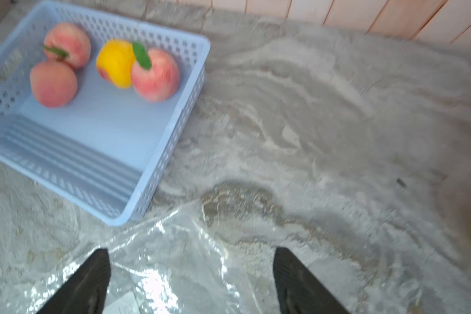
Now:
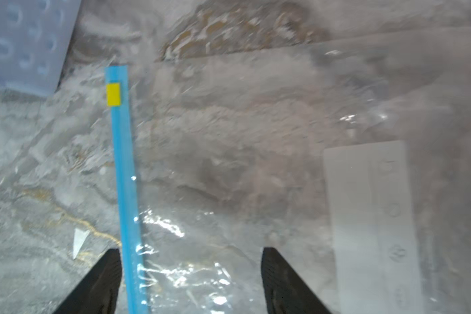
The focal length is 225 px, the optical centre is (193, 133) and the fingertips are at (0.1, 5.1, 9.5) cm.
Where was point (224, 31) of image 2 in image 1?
[227, 199]
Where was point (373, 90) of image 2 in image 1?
[309, 245]
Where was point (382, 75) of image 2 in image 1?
[314, 237]
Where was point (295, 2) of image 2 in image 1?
[264, 189]
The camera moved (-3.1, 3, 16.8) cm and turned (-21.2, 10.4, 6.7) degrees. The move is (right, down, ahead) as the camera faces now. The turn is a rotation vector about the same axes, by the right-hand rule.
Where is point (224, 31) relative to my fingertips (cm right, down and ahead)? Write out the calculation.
Same point in image 1: (227, 199)
Lens distortion: small, but non-square pixels can throw off triangulation
Depth ≈ 15.8 cm
Right of the camera ≈ 2.2 cm
Down from the camera ≈ -6.7 cm
From the fingertips = (right, down, depth) − fingertips = (2.2, -6.7, 15.8) − (0.1, 5.1, 9.5) = (2.1, -11.8, 6.3) cm
Between the fingers? no
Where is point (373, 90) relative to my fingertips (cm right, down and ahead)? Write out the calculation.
Same point in image 1: (309, 245)
Lens distortion: small
Without the rotation = (309, 245) rotated by (21.2, -10.4, -6.7) degrees = (259, 140)
Shift in x = 259 − 373 = -114 px
Pixels from centre = 259 − 193 = 66 px
Depth = (focal length × move right − pixels from centre × move ahead) ÷ shift = (225 × (-3.1) − 66 × 16.8) ÷ (-114) = (-697.5 − 1108.8) ÷ (-114) = -1806.3 ÷ (-114) = 15.8 cm
Right of the camera ≈ 12.7 cm
Down from the camera ≈ -2.9 cm
From the fingertips = (right, down, depth) − fingertips = (12.7, -2.9, 15.8) − (0.1, 5.1, 9.5) = (12.6, -8.0, 6.3) cm
Between the fingers? no
